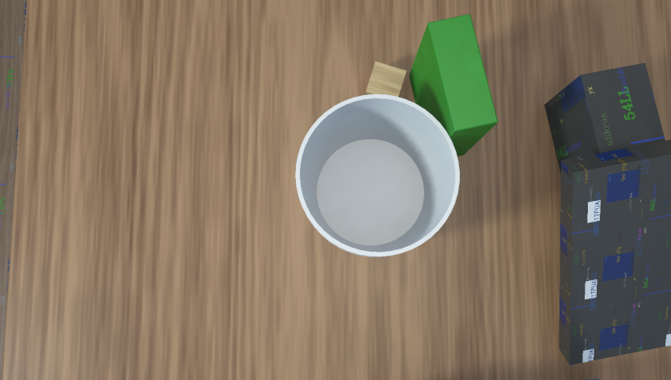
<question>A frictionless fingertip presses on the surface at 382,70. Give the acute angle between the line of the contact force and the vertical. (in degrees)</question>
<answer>roughly 0 degrees</answer>
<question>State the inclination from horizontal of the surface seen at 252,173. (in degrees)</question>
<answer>roughly 0 degrees</answer>
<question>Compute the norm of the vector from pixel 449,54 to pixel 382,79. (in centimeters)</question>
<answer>roughly 11.1cm</answer>
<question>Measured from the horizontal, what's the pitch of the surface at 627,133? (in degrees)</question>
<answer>roughly 0 degrees</answer>
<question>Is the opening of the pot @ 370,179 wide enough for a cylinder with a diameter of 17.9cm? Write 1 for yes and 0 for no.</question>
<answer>0</answer>
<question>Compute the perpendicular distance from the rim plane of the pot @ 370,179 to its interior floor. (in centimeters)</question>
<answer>roughly 10.4cm</answer>
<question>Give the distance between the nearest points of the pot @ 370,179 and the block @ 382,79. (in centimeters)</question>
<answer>roughly 2.6cm</answer>
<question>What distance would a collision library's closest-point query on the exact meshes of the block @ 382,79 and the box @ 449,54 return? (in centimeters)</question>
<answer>roughly 0.6cm</answer>
